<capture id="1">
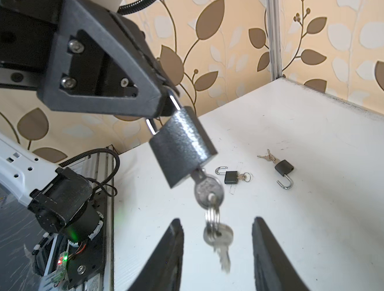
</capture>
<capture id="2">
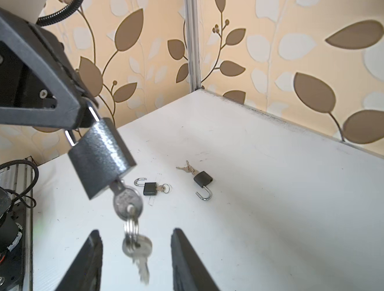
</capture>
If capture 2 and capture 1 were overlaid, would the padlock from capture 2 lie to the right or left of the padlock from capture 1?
Left

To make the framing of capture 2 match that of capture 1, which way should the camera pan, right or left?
Left

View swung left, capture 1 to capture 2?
No

